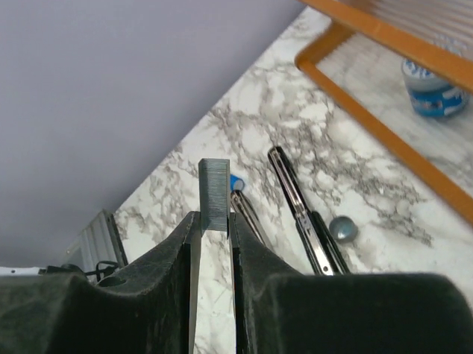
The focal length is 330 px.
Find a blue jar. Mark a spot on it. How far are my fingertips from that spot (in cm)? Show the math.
Where the fingertips would meet: pixel (217, 218), depth ≈ 14.9 cm
Blue jar: pixel (439, 98), depth ≈ 37.8 cm
Forward = object depth − fingertip depth = 37.8 − 14.9 = 22.9 cm
Right of the fingertips ≈ 25.3 cm
Down from the fingertips ≈ -11.1 cm
Straight-line distance = √(forward² + right² + down²) = √(22.9² + 25.3² + (-11.1)²) = 35.9 cm
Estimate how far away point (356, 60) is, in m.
0.565
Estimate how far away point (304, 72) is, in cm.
60.9
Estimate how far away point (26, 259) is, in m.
0.790
